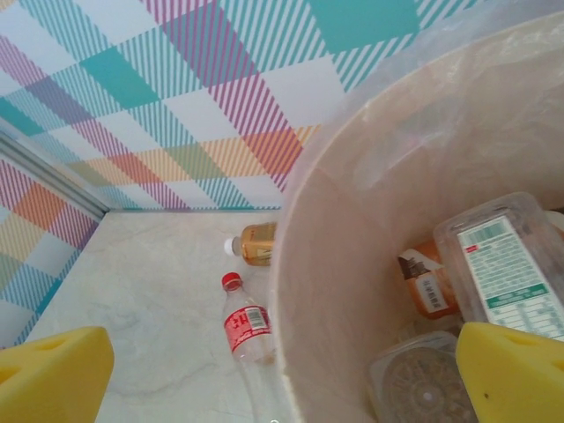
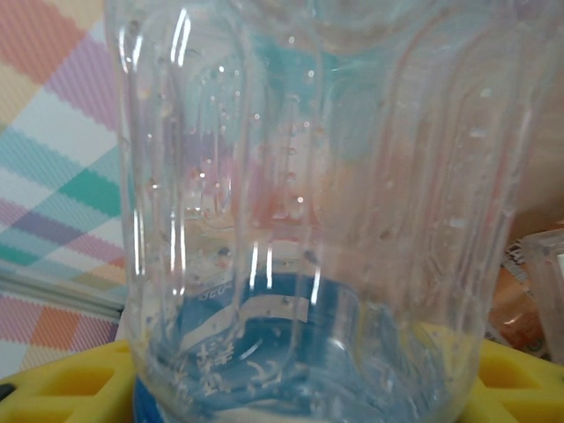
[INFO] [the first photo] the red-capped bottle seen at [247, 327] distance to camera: 441 mm
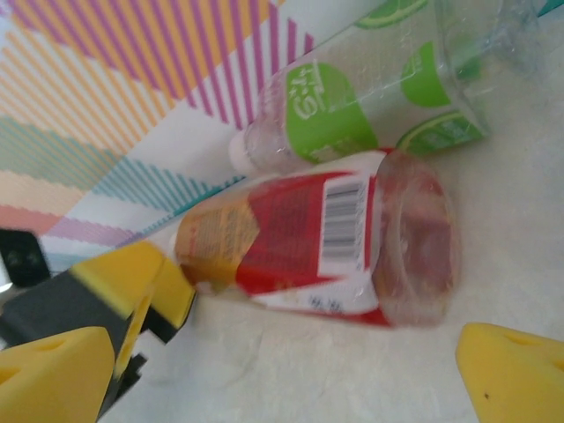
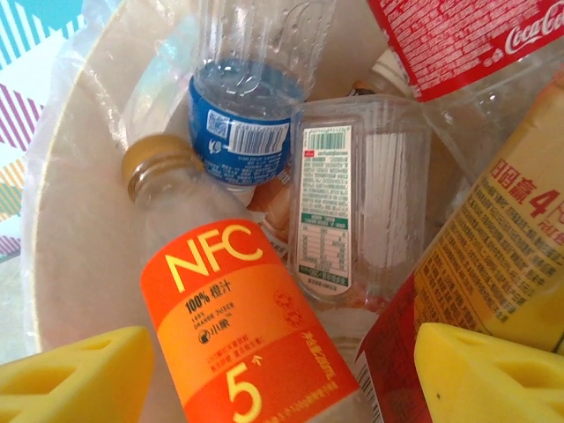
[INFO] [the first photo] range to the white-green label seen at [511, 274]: 174 mm
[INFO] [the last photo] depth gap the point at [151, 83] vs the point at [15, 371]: 116 mm
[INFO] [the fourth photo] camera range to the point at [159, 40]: 172 mm
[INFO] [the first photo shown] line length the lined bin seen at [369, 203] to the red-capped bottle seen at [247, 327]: 276 mm
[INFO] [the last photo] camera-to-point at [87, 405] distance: 63 mm
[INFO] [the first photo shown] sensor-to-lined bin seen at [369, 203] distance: 235 mm
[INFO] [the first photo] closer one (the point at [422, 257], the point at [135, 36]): The point at [422, 257]
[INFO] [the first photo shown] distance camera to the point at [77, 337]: 82 mm
